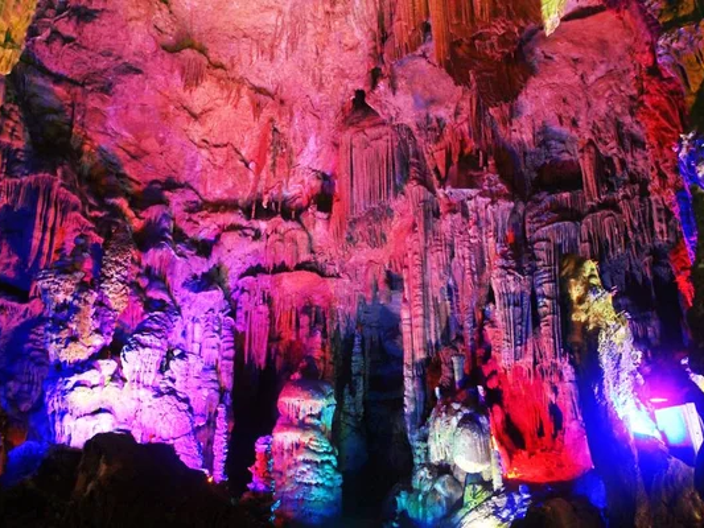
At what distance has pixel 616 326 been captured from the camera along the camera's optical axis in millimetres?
9857

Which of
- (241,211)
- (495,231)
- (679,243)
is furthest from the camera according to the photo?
(241,211)

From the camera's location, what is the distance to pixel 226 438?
1294 cm

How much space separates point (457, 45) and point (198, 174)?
6.14 metres

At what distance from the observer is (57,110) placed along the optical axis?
39.2 feet

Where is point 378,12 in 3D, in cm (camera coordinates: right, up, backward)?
(46, 440, -1093)

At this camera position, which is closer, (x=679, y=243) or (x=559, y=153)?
(x=679, y=243)

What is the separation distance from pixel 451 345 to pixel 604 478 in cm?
362

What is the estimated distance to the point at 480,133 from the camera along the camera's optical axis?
37.9 feet

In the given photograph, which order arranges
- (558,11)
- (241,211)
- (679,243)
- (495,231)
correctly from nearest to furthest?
(558,11) < (679,243) < (495,231) < (241,211)

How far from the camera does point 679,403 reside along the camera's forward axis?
8.46 metres

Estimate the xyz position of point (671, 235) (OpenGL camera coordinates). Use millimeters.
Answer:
(5094, 453, -9970)

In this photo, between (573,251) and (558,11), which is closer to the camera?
(558,11)

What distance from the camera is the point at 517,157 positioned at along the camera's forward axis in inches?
464

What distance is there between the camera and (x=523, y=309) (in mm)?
10979

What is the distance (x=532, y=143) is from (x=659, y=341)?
4162 millimetres

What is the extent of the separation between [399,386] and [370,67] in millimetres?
8781

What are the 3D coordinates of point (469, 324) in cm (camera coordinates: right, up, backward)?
(220, -112, -1168)

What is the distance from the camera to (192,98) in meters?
12.5

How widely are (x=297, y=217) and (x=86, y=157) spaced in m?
4.51

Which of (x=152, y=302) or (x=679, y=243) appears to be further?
(x=152, y=302)

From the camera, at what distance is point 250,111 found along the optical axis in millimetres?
12790

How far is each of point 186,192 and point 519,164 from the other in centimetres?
694
